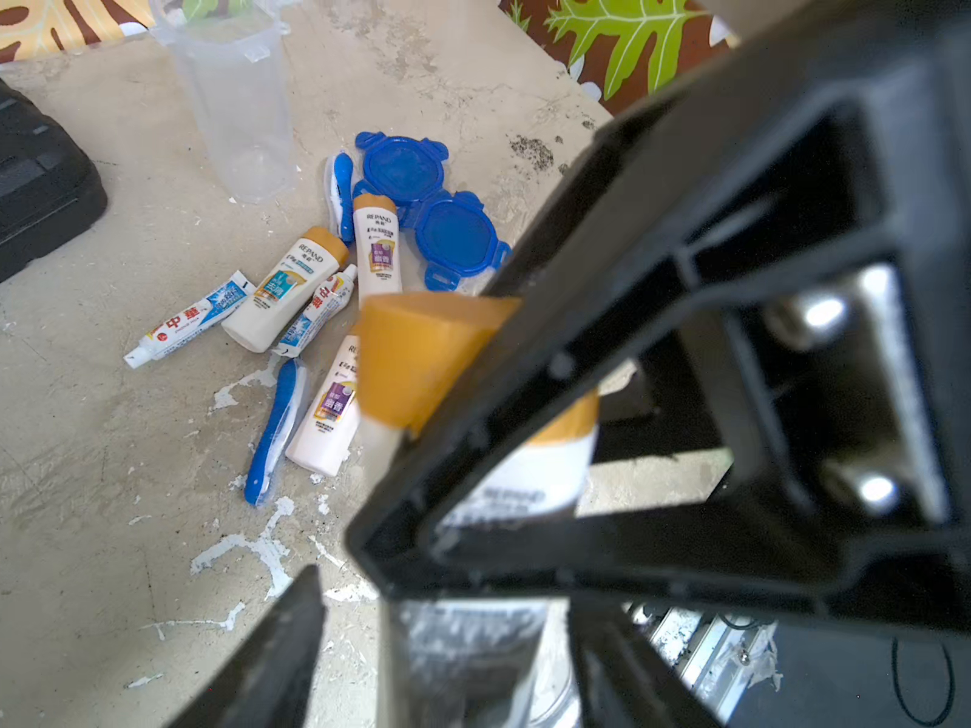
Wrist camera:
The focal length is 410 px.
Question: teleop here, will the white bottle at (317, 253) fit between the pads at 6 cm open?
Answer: Yes.

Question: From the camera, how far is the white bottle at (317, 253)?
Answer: 352 mm.

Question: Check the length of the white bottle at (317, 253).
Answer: 120 mm.

